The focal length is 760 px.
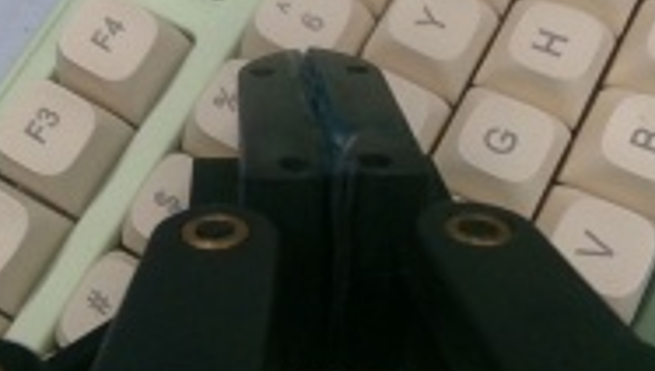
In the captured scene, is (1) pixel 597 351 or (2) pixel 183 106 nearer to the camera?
(1) pixel 597 351

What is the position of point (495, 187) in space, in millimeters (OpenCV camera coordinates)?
(25, 0, 117)

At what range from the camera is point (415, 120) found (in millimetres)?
122

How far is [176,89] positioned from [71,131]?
0.77 inches

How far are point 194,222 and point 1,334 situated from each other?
5.6cm

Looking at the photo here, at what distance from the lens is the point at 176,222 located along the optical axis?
0.260 feet

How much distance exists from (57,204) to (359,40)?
0.057 meters

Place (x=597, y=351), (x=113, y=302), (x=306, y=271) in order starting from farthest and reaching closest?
(x=113, y=302) > (x=306, y=271) > (x=597, y=351)

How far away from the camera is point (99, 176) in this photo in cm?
12.3

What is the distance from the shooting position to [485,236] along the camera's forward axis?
81 millimetres

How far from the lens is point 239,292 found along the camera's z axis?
0.228 ft

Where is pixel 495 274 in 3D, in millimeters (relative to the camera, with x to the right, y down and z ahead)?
(16, 8, 74)

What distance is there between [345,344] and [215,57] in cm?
6.1

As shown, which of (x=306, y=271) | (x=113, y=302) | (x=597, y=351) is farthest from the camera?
(x=113, y=302)

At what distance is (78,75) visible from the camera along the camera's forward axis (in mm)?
123

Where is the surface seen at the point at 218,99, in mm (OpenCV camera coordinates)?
(-18, -14, 121)

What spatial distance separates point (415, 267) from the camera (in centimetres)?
8.2

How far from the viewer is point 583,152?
120 mm

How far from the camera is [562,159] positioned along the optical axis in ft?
0.408

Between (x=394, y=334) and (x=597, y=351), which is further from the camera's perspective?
(x=394, y=334)
